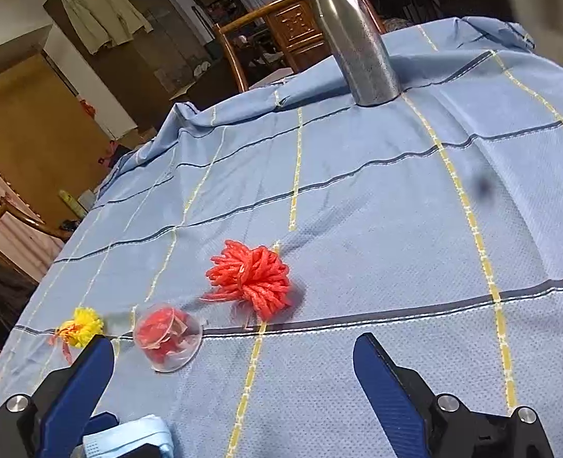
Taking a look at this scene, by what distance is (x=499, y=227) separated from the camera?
0.18 metres

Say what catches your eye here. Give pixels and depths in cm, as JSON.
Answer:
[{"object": "mask", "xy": [129, 440], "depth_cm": 15.1}]

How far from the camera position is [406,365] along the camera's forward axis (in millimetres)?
152

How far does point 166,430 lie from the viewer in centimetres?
16.4

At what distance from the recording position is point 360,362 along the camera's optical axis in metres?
0.10

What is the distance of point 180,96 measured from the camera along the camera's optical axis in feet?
6.93

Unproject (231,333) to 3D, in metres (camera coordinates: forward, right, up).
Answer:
(0.224, -0.035, -0.077)

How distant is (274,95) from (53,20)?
246.3 cm

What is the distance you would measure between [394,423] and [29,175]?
7.563 ft

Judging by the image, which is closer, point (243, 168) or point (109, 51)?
point (243, 168)

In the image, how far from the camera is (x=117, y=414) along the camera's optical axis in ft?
0.67

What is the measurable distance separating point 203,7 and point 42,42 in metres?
3.28

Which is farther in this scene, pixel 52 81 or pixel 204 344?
pixel 52 81

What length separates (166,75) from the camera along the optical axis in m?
2.18

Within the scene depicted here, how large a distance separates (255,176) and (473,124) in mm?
261

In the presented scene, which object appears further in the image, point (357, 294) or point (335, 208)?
point (335, 208)

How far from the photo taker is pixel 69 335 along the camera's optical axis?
25.8cm

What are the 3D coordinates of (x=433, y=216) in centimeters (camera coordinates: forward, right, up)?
(21.6, 11.3, 1.1)
